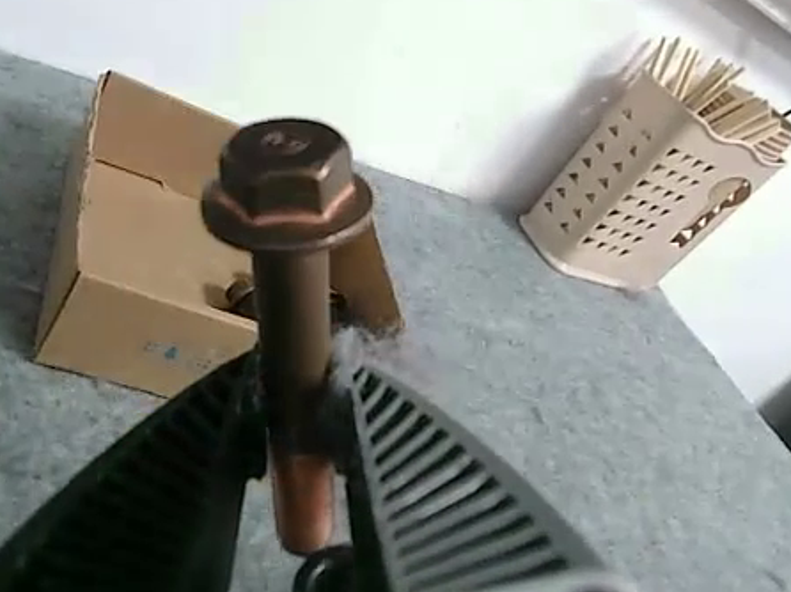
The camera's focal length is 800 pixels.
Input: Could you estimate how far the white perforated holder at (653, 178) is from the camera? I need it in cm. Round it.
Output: It's about 59 cm away.
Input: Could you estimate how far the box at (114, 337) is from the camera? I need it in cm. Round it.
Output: It's about 30 cm away.
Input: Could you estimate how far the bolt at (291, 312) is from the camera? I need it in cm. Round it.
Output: It's about 10 cm away.
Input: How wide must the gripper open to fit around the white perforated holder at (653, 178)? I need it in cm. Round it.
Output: Close to 15 cm.
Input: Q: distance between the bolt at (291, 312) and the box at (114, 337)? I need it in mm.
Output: ~210 mm
